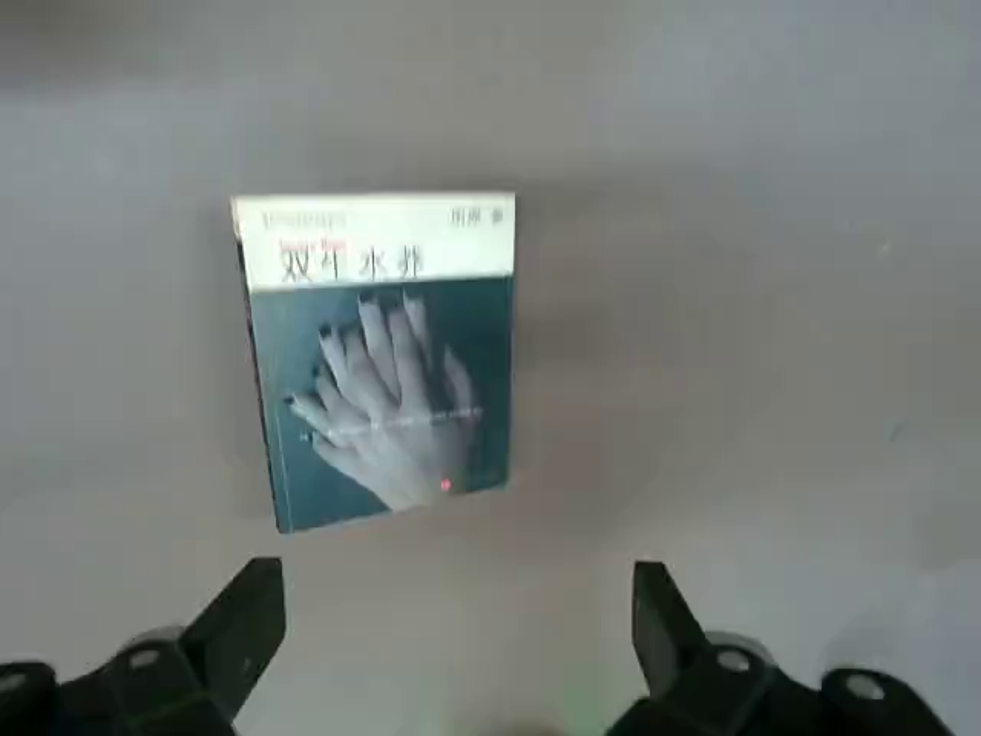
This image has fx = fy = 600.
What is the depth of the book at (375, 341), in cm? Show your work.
True span ~ 21.0 cm
Edges: (373, 194), (379, 513)
Span in pixels = sqrt((379 - 373)**2 + (513 - 194)**2) = 319 px
Depth = focal length * true span / span in pixels = 600 * 21.0 / 319 = 39.5 cm
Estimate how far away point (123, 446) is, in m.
0.386
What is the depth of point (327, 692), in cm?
49.0
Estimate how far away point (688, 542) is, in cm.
52.0
